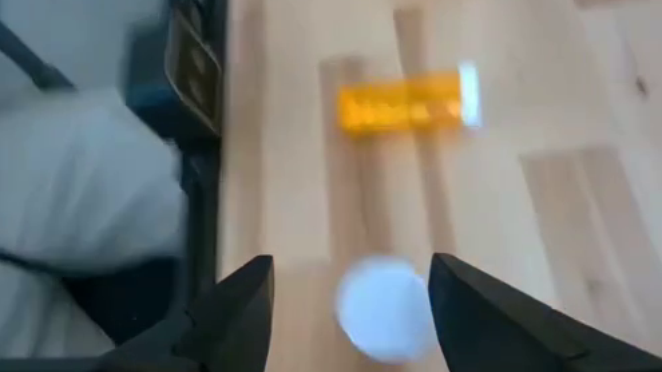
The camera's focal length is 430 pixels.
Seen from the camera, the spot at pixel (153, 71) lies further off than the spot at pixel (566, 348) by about 12.4 centimeters.
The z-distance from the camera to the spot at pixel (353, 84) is 22.7 centimeters.
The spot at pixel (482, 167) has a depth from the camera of 19.5 centimeters.
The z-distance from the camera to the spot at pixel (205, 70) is 21.7 centimeters.
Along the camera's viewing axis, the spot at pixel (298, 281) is 19.3 centimeters out.
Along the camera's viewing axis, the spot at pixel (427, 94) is 20.9 centimeters out.
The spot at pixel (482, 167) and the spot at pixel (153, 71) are 15.0 centimeters apart.
